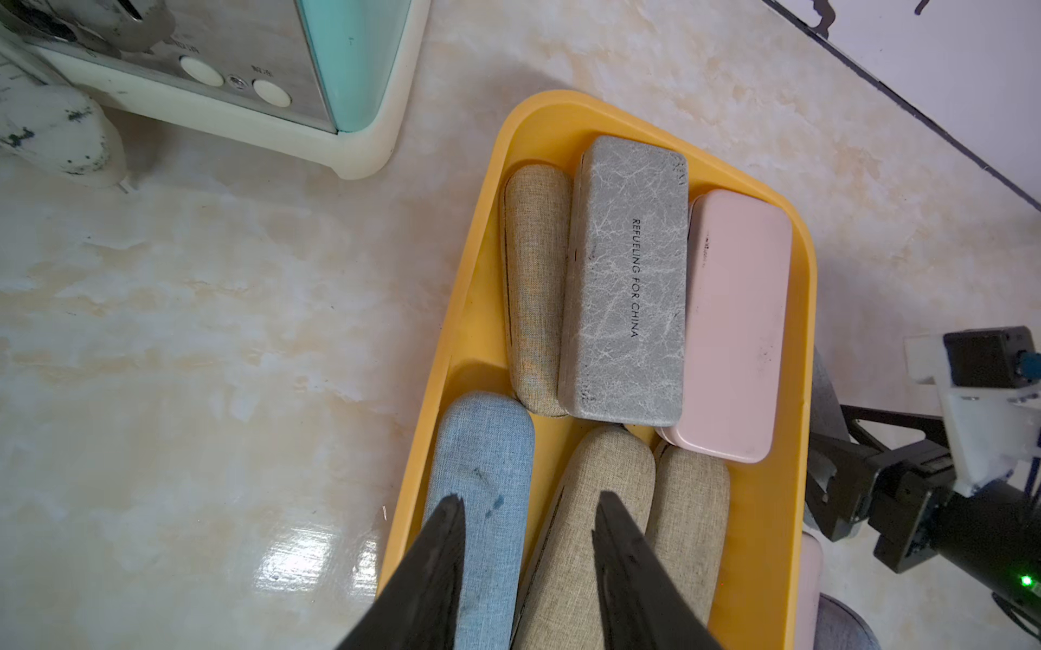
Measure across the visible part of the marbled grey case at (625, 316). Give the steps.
Actual span: about 15.6 cm
Endpoints: (618, 422), (637, 142)
Span in the image = sqrt((637 - 618)^2 + (422 - 142)^2) = 281 px
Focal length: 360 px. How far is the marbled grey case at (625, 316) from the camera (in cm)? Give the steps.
Distance = focal length * actual span / span in the image = 360 * 15.6 / 281 = 20.0 cm
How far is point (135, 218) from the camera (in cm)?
19.8
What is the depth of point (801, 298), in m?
0.259
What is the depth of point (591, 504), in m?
0.219
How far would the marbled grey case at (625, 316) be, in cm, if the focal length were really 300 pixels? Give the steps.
Distance = focal length * actual span / span in the image = 300 * 15.6 / 281 = 16.7 cm
